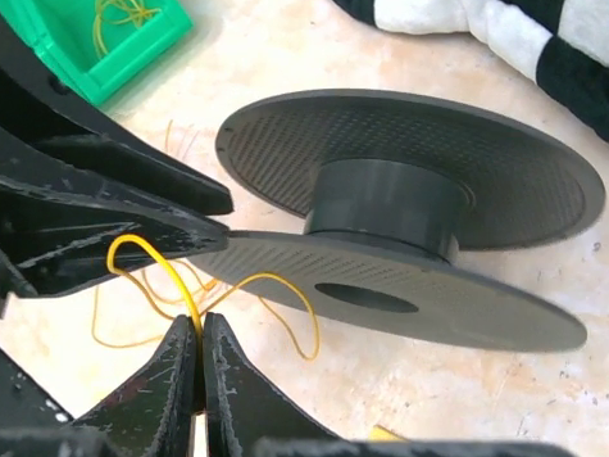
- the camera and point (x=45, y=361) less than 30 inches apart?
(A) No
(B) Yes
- (B) Yes
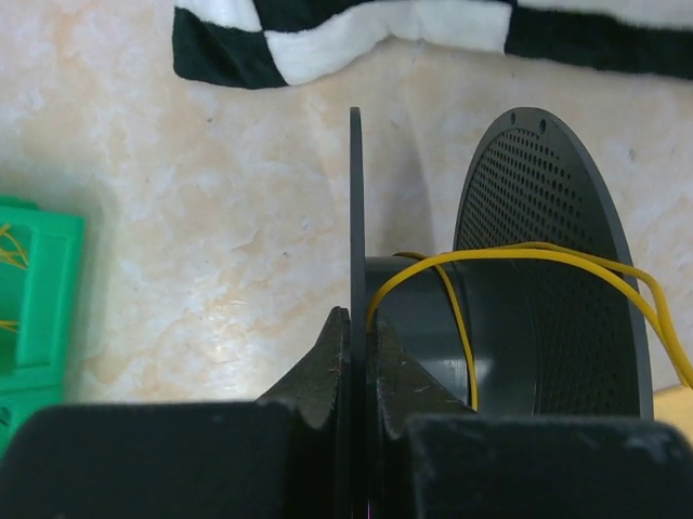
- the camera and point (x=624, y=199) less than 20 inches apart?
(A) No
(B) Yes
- (B) Yes
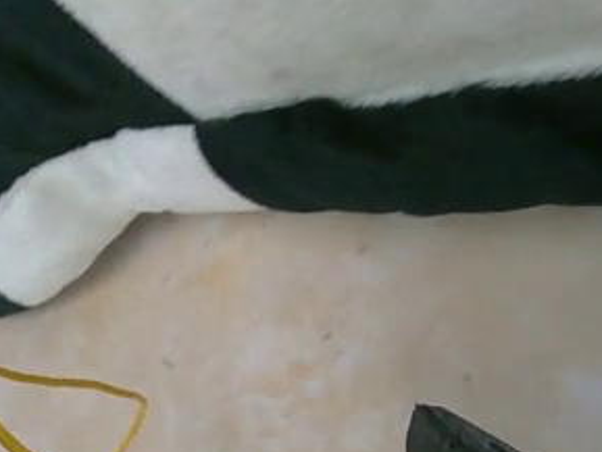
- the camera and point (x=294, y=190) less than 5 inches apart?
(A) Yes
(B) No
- (B) No
